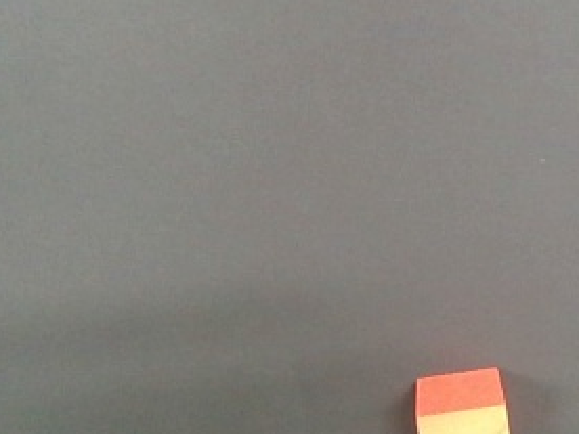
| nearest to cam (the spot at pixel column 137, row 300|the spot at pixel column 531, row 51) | spot at pixel column 531, row 51 |
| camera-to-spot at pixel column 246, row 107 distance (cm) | 57.5 |
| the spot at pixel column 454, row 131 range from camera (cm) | 55.4 |
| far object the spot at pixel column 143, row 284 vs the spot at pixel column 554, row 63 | spot at pixel column 143, row 284 |
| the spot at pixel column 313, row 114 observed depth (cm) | 56.8 |
